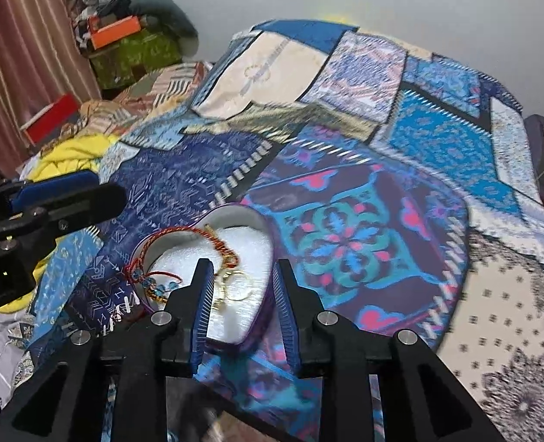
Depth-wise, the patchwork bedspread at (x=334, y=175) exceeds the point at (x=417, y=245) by 46 mm.
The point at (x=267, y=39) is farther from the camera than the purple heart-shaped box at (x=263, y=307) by 356 mm.
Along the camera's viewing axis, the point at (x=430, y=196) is 216 mm out.
